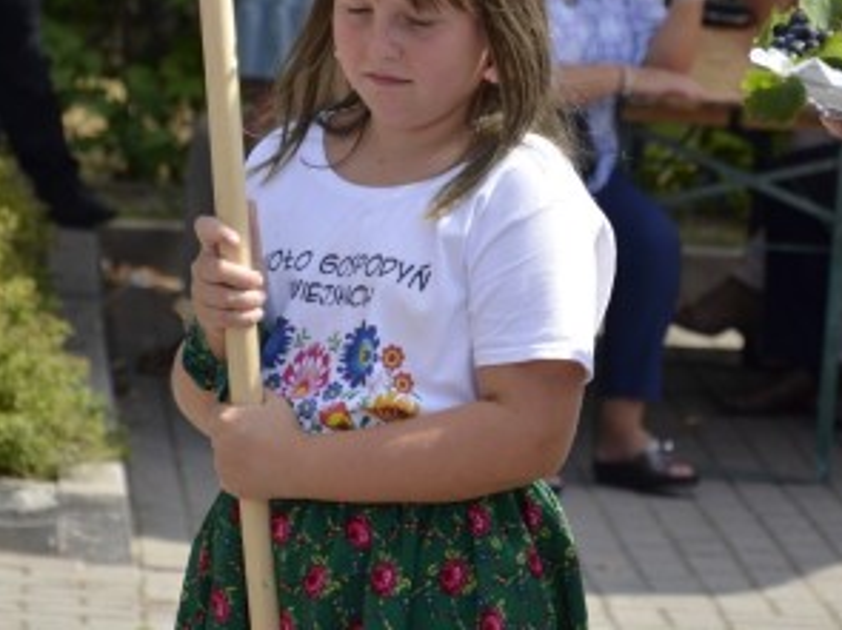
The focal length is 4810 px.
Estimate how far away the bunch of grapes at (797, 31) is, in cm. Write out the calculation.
Edges: (769, 36), (827, 36)
Real span ≈ 6.4 cm
Span in pixels = 827 - 769 = 58 px
Depth = focal length * real span / span in pixels = 4810 * 6.4 / 58 = 530.8 cm
